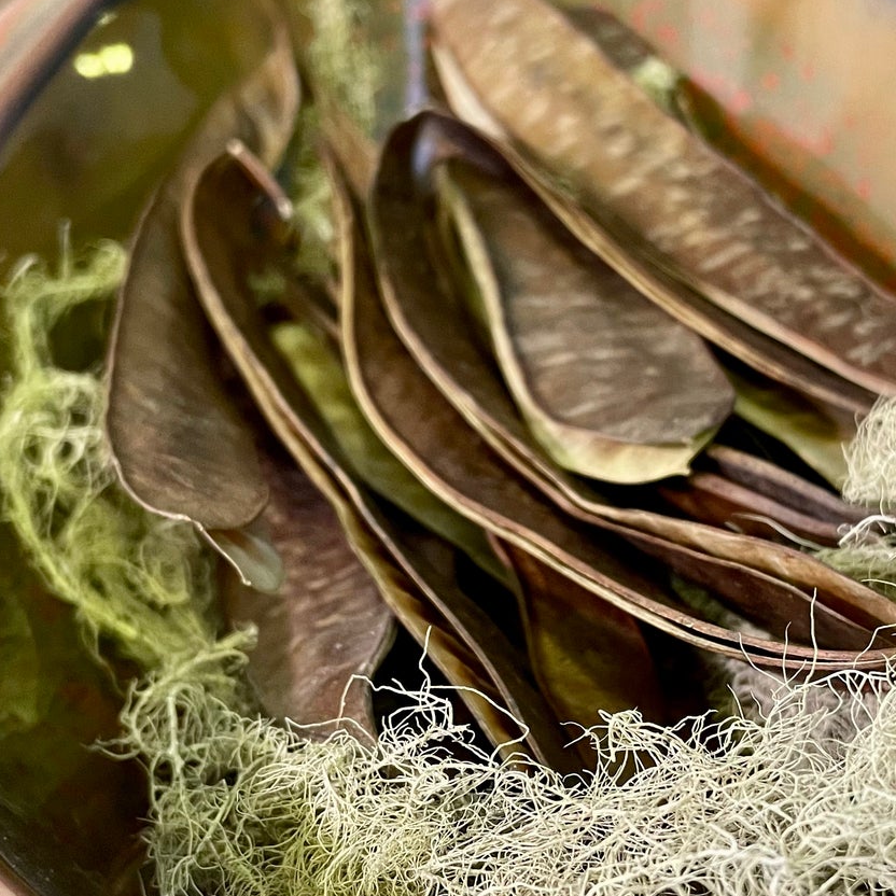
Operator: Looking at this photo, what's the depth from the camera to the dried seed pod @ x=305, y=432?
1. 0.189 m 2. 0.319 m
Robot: 2
